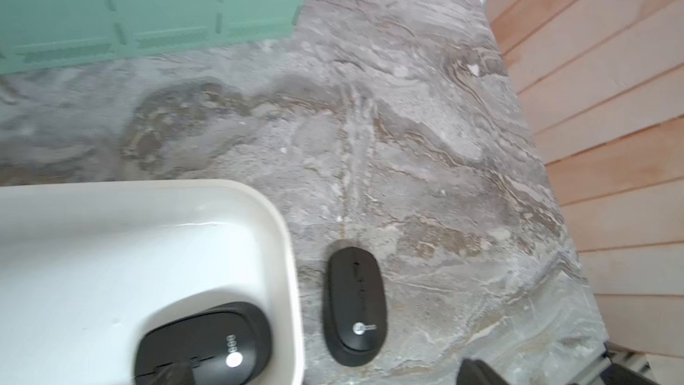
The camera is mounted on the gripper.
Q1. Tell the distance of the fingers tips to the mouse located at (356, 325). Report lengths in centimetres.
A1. about 18.9 centimetres

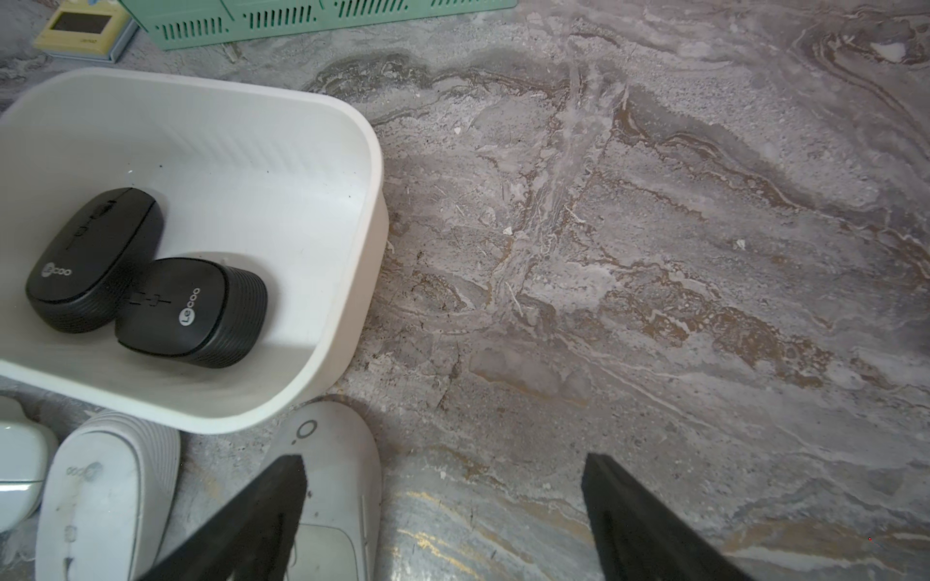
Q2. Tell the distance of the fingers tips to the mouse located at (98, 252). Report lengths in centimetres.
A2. about 25.9 centimetres

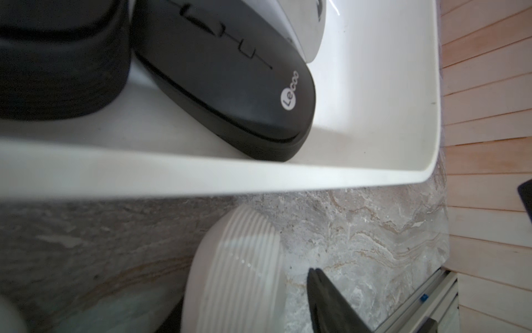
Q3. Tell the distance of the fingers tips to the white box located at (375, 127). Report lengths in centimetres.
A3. about 12.7 centimetres

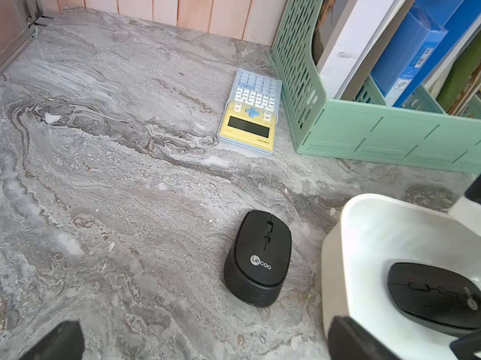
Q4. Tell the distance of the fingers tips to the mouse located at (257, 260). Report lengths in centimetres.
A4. about 15.8 centimetres

